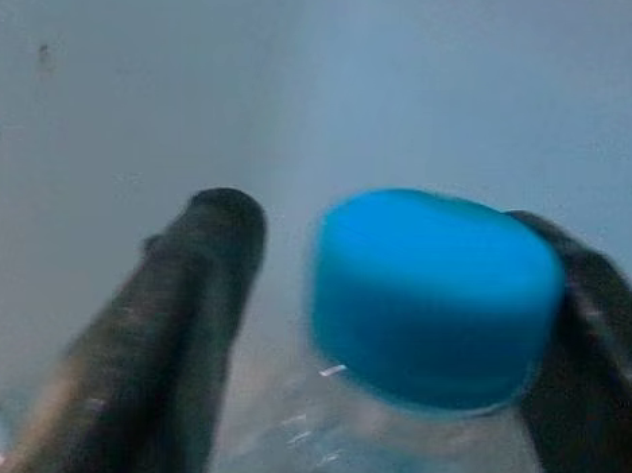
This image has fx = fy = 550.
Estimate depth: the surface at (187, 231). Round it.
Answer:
Approx. 3 inches.
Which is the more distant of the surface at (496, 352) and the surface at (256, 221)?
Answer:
The surface at (256, 221).
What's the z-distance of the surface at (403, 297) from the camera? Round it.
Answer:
Approx. 3 inches.
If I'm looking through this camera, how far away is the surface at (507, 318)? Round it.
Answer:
Approx. 3 inches.
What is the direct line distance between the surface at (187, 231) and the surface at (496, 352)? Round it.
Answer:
Approx. 2 inches.
